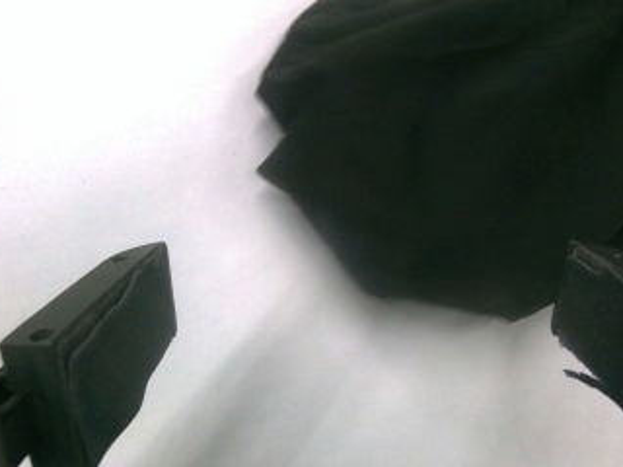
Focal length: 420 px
Along the camera's viewing axis, pixel [329, 191] is 162 mm out.
The depth of pixel [14, 333] is 63 mm.
The photo places pixel [71, 211] at a depth of 162 mm.
From the lens, pixel [326, 215] is about 163 mm away.
Pixel [396, 331] and pixel [71, 211] sit about 130 mm from each other.
